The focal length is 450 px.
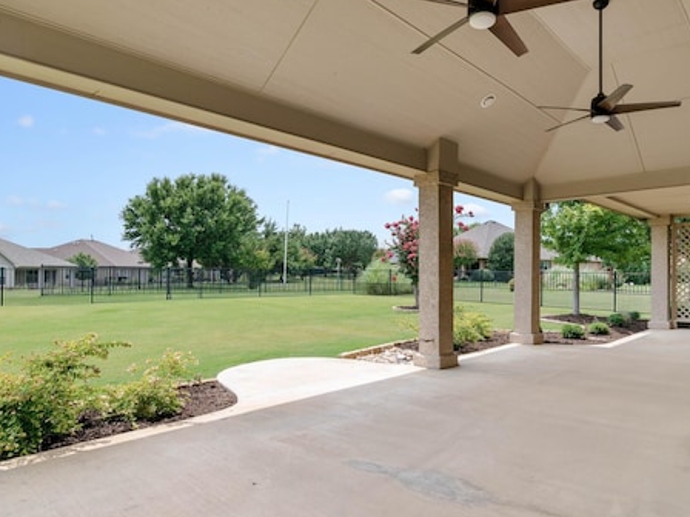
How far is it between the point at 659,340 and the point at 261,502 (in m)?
9.14

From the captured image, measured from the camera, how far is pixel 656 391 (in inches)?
192

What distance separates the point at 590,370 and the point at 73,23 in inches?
271

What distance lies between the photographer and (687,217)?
1123 cm

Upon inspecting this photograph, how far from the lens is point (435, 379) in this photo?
5.69 m

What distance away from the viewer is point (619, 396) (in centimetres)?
473

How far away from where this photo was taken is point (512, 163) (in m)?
7.47

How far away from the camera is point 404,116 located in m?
5.47

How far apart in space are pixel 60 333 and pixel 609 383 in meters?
9.37

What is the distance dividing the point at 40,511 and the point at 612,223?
13153 mm

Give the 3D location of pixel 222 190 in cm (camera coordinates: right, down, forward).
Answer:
(-710, -404, 2747)

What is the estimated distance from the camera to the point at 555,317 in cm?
1284

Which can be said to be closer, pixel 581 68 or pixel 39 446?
pixel 39 446

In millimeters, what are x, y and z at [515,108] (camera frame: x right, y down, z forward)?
(2341, -2049, 5947)

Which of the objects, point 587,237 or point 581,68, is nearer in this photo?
point 581,68

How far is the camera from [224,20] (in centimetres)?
369

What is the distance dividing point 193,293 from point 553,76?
16846mm

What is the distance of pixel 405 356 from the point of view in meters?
7.40

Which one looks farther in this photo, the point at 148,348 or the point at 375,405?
the point at 148,348

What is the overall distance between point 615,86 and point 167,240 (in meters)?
23.7

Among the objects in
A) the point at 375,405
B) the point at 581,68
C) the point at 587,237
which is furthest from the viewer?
the point at 587,237

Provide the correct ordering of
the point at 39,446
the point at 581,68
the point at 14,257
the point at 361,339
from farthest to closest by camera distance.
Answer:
the point at 14,257 > the point at 361,339 > the point at 581,68 > the point at 39,446

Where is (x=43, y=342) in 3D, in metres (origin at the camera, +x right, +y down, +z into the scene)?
(-4.94, 1.40, 7.95)
